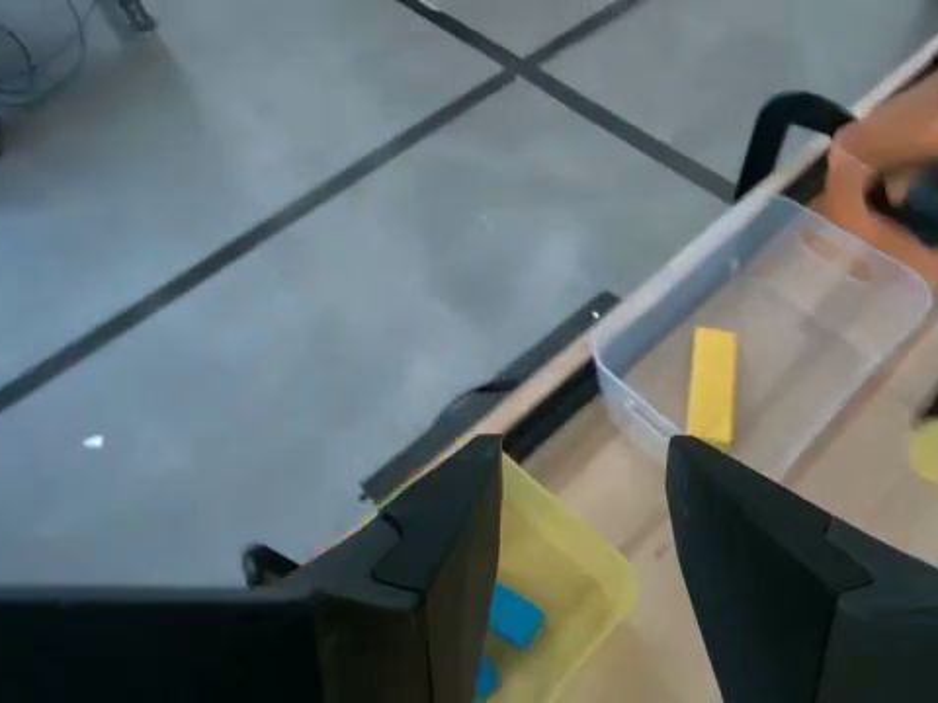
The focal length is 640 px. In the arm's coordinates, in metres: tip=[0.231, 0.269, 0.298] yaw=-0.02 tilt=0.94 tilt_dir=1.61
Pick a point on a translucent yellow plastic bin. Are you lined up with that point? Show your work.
Translucent yellow plastic bin: at (561, 567)
Spot straight below the gripper: (603, 688)
Offset right in the picture ≈ -0.023 m
Offset up in the picture ≈ 0.069 m
Picture right, in the arm's axes = (cos(yaw), sin(yaw)) = (cos(-0.02), sin(-0.02)) = (1.000, -0.020)
Picture up, in the arm's axes = (-sin(yaw), cos(yaw)) = (0.020, 1.000)
Move = offset right × picture right + offset up × picture up = -0.023 × (1.000, -0.020) + 0.069 × (0.020, 1.000) = (-0.022, 0.069) m
New position = tip + move = (0.231, 0.269) + (-0.022, 0.069) = (0.209, 0.338) m
Length of the move = √((-0.022)² + 0.069²) = 0.072 m
Lined up (within 0.02 m)? 0.072 ≥ 0.02, so no
